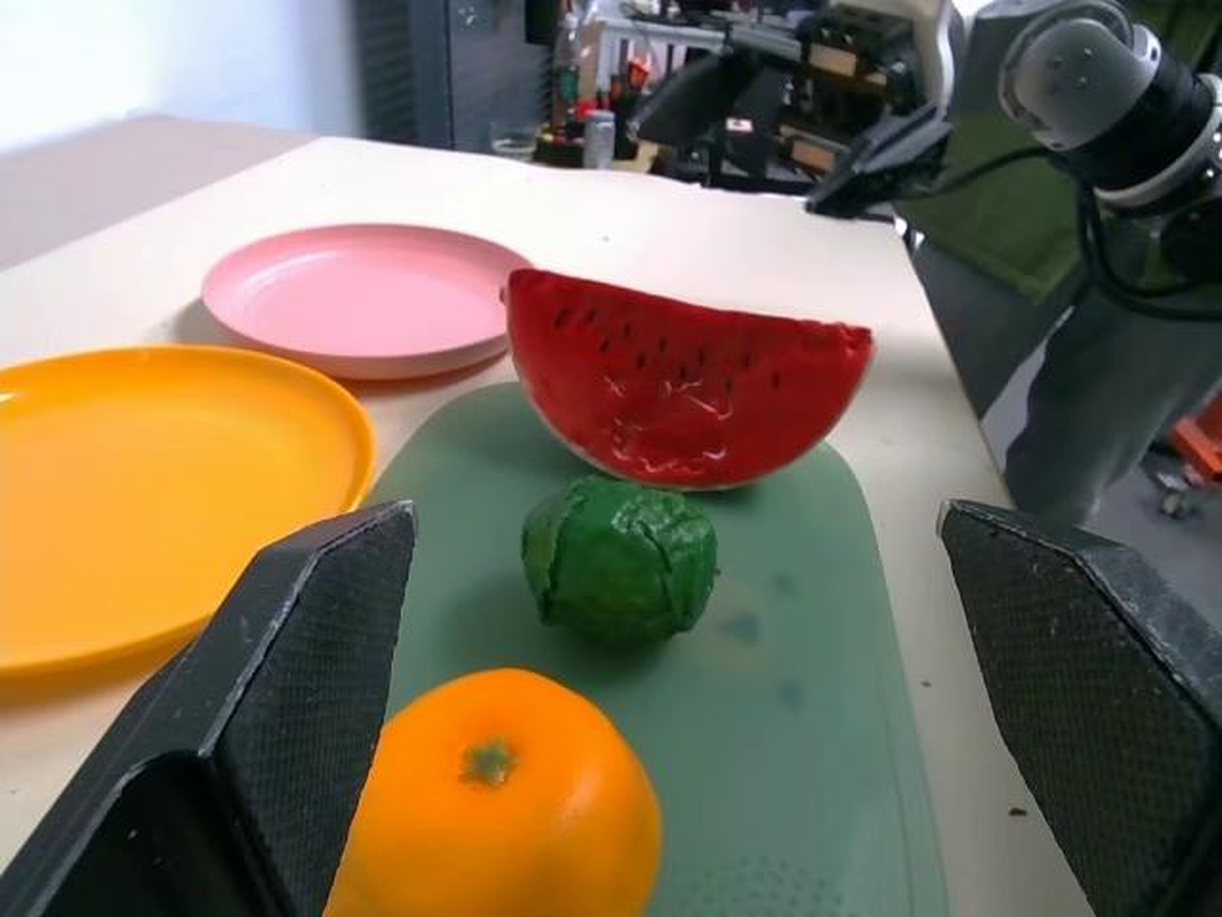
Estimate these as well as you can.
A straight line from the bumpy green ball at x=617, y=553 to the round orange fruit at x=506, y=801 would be 8.9cm long.
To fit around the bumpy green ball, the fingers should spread 6.2cm.
